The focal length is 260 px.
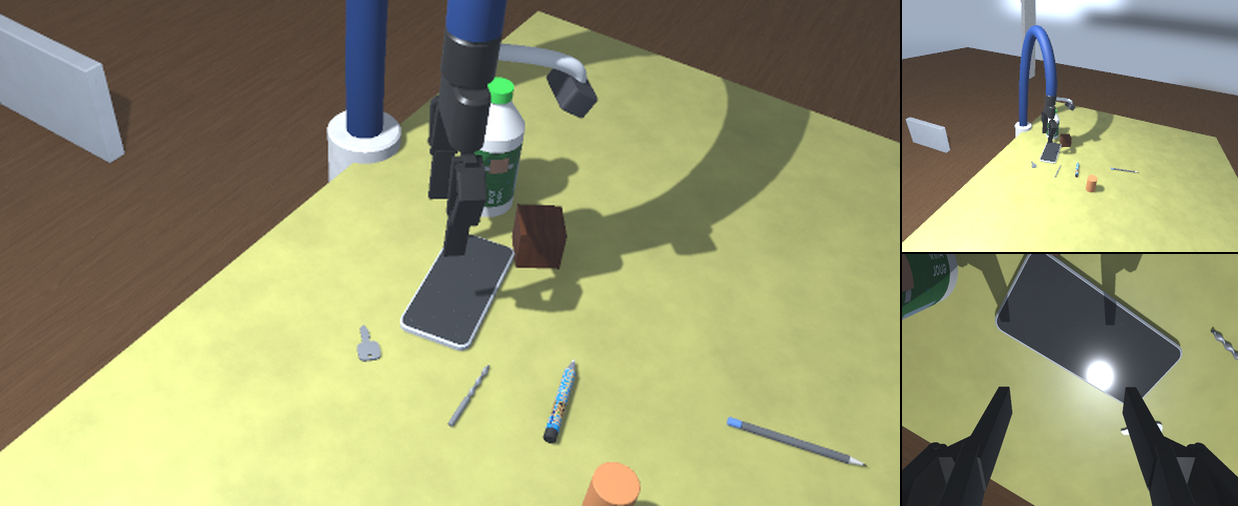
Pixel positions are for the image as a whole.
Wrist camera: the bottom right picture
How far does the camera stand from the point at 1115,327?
0.215m

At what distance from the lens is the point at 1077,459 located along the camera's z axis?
30.0cm

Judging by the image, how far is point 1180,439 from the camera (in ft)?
0.926

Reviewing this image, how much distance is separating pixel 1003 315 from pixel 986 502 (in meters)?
1.519

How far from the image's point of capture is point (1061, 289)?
7.96 inches

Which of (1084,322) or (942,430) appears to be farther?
(942,430)

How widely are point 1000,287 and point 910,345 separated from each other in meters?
0.103

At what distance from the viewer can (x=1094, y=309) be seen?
8.22 inches

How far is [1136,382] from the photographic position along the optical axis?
240 mm

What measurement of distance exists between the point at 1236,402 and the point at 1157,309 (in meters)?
0.130

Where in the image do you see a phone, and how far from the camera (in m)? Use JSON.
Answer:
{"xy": [1084, 329], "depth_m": 0.217}

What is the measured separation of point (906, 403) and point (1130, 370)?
22.7 cm

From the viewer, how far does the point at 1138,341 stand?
0.221 meters

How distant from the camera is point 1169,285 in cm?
20.6

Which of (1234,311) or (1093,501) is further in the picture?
(1093,501)

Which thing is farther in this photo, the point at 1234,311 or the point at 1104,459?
the point at 1104,459

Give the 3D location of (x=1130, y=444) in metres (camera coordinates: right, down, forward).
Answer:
(0.066, 0.071, 0.287)

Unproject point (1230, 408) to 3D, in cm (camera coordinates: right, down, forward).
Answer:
(16.1, 2.9, 26.1)
